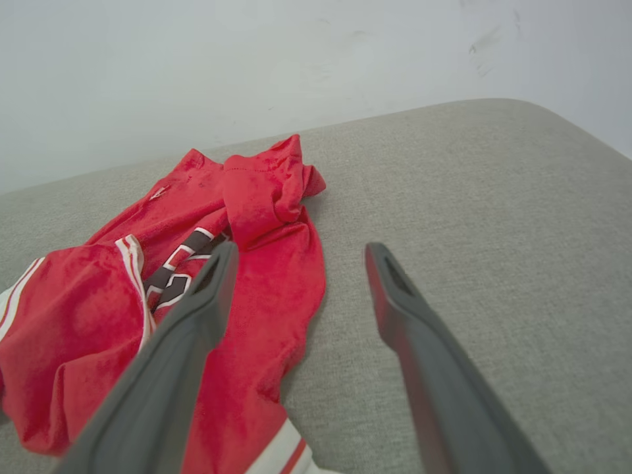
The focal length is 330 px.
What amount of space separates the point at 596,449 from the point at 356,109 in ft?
1.76

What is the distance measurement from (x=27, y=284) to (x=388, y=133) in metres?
0.36

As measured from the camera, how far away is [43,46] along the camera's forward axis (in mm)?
446

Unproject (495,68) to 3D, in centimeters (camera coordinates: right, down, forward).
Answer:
(30.5, -28.8, 55.0)

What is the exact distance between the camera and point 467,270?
21.6cm

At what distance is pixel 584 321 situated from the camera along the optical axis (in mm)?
185

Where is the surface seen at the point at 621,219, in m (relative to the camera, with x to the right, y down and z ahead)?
(0.219, -0.012, 0.233)

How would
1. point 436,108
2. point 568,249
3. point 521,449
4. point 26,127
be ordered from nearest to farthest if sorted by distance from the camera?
point 521,449 → point 568,249 → point 436,108 → point 26,127

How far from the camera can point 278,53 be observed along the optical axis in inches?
19.60

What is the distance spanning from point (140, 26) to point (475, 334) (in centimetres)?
57.2

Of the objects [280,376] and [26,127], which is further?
[26,127]

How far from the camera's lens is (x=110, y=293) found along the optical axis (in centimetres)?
20.0

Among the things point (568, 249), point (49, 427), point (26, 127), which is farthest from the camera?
point (26, 127)

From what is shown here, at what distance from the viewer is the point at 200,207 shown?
0.25 metres

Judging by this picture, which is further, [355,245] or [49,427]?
[355,245]

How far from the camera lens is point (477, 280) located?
21.0 cm

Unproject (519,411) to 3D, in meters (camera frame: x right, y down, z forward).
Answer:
(0.099, 0.085, 0.159)

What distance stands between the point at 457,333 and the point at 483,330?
0.01m

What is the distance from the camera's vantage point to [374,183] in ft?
0.96

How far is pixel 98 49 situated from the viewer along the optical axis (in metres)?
0.46

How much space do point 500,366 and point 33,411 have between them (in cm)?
24.1

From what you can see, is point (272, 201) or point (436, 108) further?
point (436, 108)

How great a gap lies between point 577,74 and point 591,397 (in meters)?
0.64
